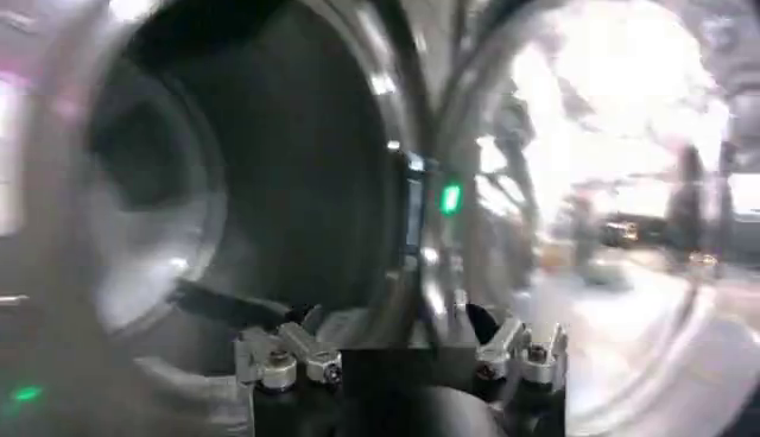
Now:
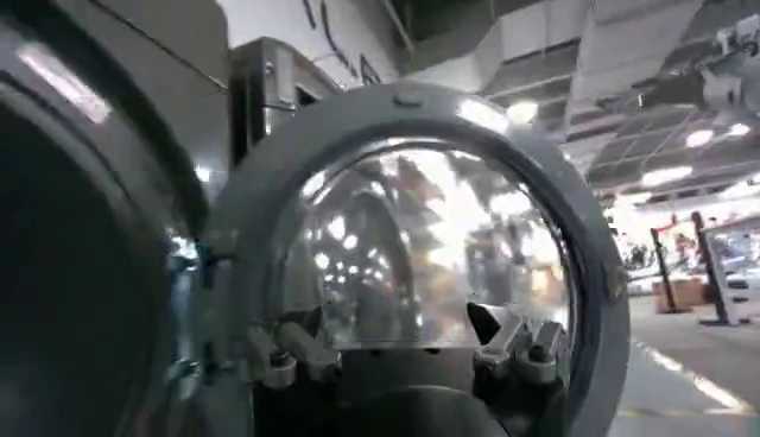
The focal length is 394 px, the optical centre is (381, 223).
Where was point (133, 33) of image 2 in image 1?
out of view
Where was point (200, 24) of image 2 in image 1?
out of view
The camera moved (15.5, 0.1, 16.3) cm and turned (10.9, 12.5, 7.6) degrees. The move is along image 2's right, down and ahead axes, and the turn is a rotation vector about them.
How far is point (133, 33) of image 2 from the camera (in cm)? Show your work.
In image 1: out of view, so can't triangulate
Depth ≈ 44.2 cm
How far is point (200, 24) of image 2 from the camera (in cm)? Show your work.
In image 1: out of view, so can't triangulate
Depth ≈ 55.7 cm
